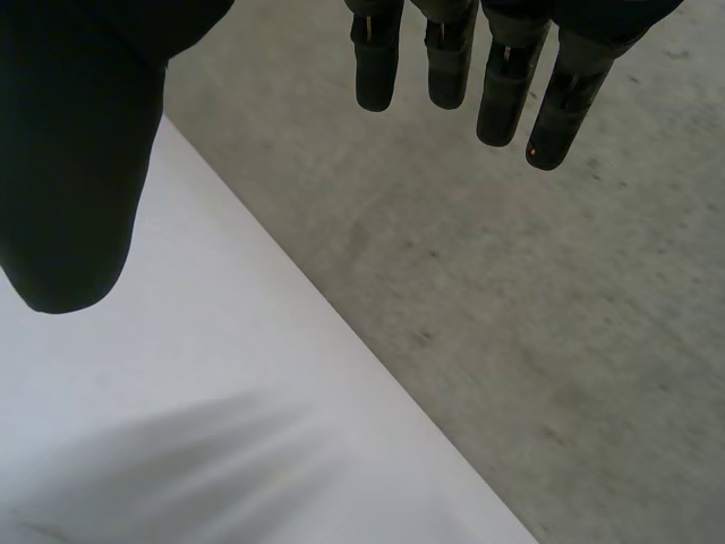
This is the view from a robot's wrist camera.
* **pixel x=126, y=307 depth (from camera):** 12.1 inches.
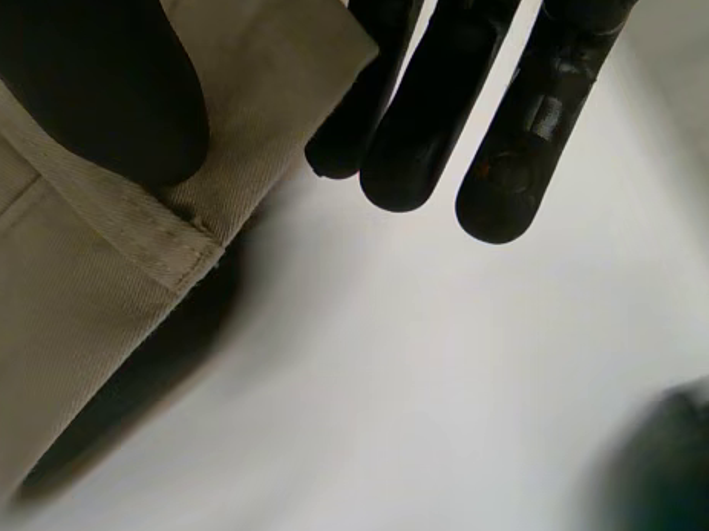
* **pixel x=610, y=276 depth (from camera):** 14.3 inches.
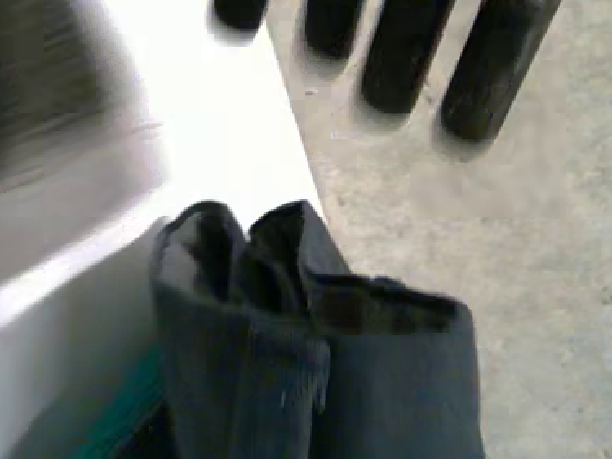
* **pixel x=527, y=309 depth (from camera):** 21.7 inches.
